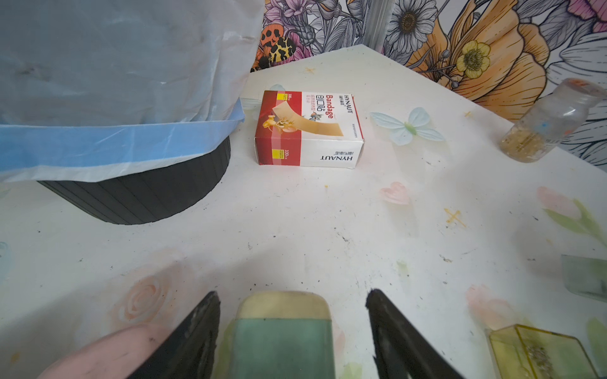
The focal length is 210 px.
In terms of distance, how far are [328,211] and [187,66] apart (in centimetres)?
18.5

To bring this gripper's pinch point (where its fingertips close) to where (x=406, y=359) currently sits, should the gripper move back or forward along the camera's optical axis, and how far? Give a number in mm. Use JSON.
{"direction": "back", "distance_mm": 29}

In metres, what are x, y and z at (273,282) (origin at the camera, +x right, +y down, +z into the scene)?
(-0.022, 0.087, 0.199)

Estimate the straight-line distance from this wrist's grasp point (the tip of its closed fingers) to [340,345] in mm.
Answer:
111

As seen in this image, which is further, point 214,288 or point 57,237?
point 57,237

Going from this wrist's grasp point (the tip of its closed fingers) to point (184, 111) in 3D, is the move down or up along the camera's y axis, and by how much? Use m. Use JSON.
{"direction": "up", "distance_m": 0.103}

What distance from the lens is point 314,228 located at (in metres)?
0.234

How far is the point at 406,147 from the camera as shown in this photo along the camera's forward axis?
0.319m

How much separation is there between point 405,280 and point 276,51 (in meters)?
0.461

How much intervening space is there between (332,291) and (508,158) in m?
0.324

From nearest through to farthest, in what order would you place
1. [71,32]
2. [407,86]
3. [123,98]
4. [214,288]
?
1. [71,32]
2. [123,98]
3. [214,288]
4. [407,86]

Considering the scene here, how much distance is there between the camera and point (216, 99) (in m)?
0.193

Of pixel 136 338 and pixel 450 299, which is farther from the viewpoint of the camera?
pixel 450 299

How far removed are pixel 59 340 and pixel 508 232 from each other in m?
0.434

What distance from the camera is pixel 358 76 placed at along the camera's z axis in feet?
1.474

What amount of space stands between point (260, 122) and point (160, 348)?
241mm

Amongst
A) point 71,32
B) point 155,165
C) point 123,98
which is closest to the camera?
point 71,32

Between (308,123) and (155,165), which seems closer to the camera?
(155,165)

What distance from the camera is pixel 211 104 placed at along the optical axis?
191 millimetres

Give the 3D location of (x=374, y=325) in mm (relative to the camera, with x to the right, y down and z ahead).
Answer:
(33, 57, 91)

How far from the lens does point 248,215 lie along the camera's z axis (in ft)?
0.792

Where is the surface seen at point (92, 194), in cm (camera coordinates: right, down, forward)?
(-17.5, 0.9, 18.2)

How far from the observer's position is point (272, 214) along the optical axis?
242 mm

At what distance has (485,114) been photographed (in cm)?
37.7

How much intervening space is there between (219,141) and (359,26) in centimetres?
52.5

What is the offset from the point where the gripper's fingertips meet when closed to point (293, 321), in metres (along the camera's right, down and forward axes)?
(-0.002, 0.018, 0.018)

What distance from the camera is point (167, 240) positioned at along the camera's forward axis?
22.1 centimetres
